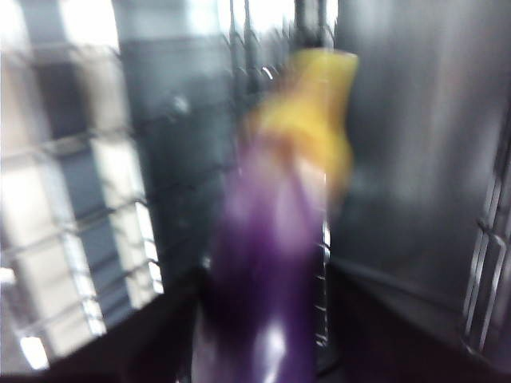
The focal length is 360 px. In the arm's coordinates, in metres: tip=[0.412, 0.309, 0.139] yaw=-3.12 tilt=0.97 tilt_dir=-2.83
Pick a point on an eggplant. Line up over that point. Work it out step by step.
Eggplant: pixel (263, 279)
Spot straight below the gripper: (87, 229)
Gap right in the image ≈ -0.018 m (measured parallel to the ground, though from here the point appears right of the landing spot)
Gap up in the image ≈ 0.007 m (measured parallel to the ground, though from here the point appears below the landing spot)
Image right, in the arm's axes = (cos(yaw), sin(yaw)) = (cos(-3.12), sin(-3.12)) = (-1.000, -0.022)
Image up, in the arm's axes = (-sin(yaw), cos(yaw)) = (0.022, -1.000)
Move = gap right × image right + gap up × image up = -0.018 × (-1.000, -0.022) + 0.007 × (0.022, -1.000) = (0.018, -0.007) m
New position = tip + move = (0.412, 0.309) + (0.018, -0.007) = (0.430, 0.302) m
Length of the move = √(0.018² + (-0.007)²) = 0.019 m
Lined up to begin with (within 0.02 m)? 0.019 < 0.02, so yes
